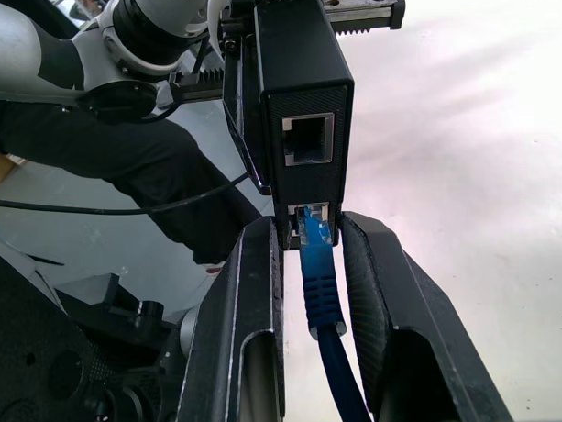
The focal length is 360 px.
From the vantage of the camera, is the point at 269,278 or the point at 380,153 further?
the point at 380,153

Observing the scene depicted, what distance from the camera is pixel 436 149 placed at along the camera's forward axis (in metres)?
0.241

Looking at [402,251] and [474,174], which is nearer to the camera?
[402,251]

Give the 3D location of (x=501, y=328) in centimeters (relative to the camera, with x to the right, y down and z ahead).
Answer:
(10.3, 5.5, 17.0)

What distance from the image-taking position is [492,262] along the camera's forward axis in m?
0.187

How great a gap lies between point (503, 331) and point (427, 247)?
0.055 metres

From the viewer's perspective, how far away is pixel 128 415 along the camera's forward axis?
310mm

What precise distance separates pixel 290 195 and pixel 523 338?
14.0 centimetres

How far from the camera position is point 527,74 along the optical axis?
236mm

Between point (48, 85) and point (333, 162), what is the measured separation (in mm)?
252

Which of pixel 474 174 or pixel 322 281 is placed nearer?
pixel 322 281

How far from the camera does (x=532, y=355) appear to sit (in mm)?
159

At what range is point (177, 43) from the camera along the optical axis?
0.243 meters

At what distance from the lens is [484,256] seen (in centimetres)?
19.1

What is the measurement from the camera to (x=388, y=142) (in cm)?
25.9

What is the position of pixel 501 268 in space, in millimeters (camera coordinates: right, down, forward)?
(112, 29, 184)

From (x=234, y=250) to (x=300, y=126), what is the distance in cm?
3.3

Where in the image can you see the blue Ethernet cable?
(321,300)
